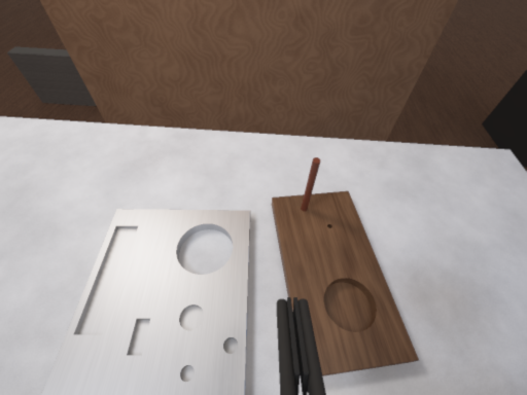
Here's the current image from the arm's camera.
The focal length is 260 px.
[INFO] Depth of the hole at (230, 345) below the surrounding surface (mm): 6
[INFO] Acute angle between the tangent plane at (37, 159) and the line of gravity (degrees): 90
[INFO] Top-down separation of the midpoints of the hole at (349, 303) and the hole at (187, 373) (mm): 128
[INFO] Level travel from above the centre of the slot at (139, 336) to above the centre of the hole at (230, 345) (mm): 67
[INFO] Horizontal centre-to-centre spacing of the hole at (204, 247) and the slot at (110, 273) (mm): 79
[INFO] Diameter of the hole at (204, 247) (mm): 50
